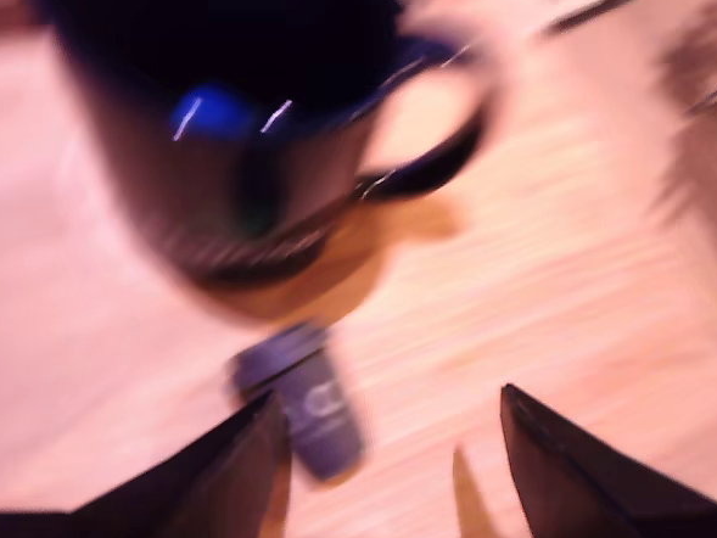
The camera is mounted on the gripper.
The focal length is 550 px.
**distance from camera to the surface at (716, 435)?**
8.4 inches, roughly.

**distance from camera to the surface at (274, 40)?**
6.7 inches, roughly.

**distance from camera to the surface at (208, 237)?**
6.0 inches, roughly.

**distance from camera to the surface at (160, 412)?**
6.8 inches, roughly.

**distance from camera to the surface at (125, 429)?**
6.6 inches, roughly.

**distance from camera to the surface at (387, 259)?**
8.3 inches, roughly.

